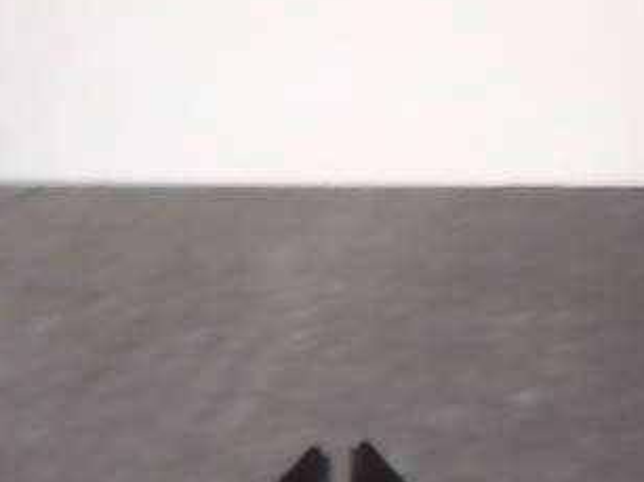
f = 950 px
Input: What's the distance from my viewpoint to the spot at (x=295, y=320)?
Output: about 63.2 cm
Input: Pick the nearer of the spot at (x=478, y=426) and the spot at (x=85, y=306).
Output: the spot at (x=478, y=426)
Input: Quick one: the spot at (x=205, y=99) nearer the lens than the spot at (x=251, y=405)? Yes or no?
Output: no
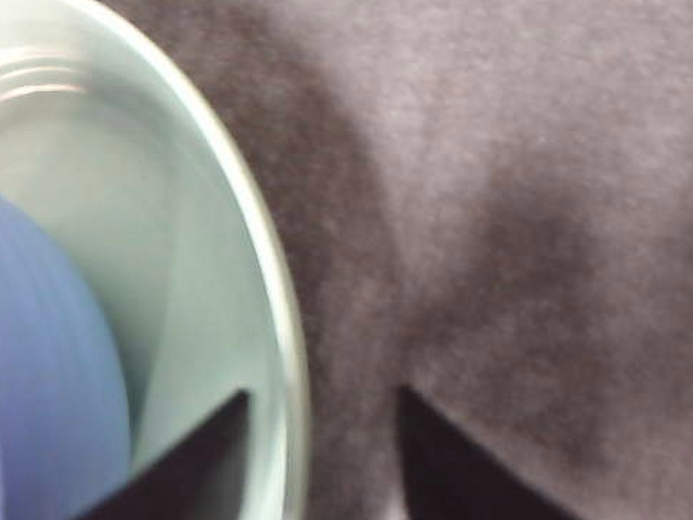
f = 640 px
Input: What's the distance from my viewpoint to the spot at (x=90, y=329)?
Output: about 13.0 cm
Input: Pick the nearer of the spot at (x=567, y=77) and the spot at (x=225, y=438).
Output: the spot at (x=225, y=438)
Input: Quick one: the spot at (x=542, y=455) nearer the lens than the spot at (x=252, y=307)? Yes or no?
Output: yes
